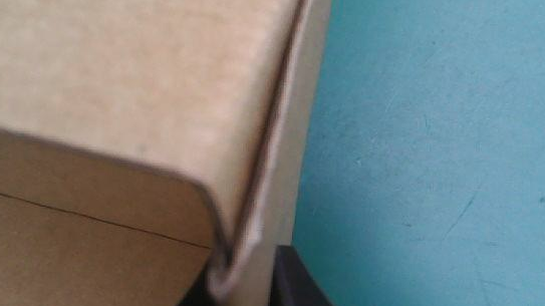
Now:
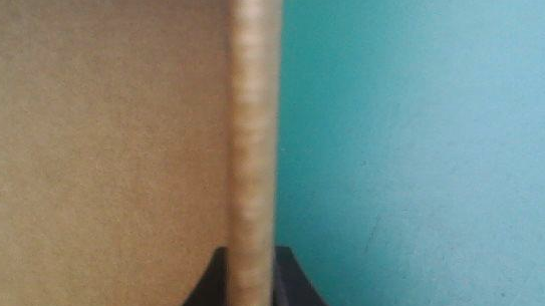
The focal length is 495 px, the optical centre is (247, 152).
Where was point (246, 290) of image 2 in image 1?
moved
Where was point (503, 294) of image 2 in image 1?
[431, 37]
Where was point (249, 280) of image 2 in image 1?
moved
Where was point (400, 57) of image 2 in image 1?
out of view
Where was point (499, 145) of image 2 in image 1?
out of view
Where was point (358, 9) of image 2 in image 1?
out of view
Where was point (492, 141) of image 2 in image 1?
out of view
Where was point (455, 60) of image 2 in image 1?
out of view
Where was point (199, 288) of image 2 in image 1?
on the gripper
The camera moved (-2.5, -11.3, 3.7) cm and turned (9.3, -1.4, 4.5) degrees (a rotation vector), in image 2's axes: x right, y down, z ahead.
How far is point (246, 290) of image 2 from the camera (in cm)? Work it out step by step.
Match in image 1: it moved, so can't triangulate
Estimated depth ≈ 7.8 cm
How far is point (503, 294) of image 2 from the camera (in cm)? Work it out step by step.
Match in image 1: (431, 37)
Lens distortion: small
Corrected for the turn = (431, 37) rotated by (-9.3, 1.4, -4.5) degrees = (434, 104)
Parallax in y = 104 - 294 = -190 px
Pixels from centre = 104 - 152 = -48 px
Depth = (focal length × move down - pixels from centre × move ahead) / parallax = (495 × (-11.3) - (-48) × 3.7) / (-190) = (-5593.5 - (-177.6)) / (-190) = -5415.9 / (-190) = 28.5 cm
